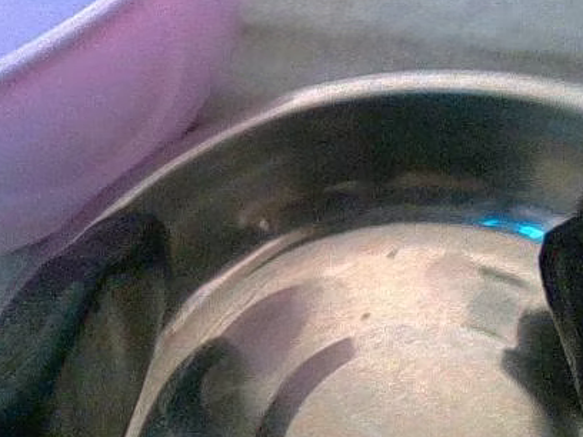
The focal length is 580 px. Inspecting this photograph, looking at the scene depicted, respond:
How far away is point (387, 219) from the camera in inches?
4.59

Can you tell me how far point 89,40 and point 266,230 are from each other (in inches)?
2.09

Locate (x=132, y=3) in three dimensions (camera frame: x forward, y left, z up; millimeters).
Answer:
(80, 22, 30)

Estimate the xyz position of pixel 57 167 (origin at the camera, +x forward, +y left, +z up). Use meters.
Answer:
(0.091, 0.037, 0.008)

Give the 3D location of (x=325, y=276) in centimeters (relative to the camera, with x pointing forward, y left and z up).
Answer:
(11.5, -0.7, -1.1)

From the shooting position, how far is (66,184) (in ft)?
0.315

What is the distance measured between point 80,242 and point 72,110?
1.9cm

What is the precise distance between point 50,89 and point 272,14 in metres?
0.110

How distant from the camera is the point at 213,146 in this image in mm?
108

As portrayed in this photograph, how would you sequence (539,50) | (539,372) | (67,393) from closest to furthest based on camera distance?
(67,393) < (539,372) < (539,50)

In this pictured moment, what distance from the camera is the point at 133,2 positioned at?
0.080m

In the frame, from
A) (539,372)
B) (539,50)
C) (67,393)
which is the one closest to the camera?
(67,393)

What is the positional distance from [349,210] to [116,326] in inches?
2.24

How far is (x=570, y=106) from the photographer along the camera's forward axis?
0.097 metres

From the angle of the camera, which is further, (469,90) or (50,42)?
(469,90)

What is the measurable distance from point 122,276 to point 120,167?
35 mm

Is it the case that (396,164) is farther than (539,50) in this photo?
No

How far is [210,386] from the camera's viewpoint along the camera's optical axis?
4.25 inches

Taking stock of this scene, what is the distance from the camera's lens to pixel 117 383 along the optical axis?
77mm

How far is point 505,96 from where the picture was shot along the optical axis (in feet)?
0.330

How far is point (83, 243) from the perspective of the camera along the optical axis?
81 millimetres

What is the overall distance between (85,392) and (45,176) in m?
0.039

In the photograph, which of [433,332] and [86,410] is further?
[433,332]
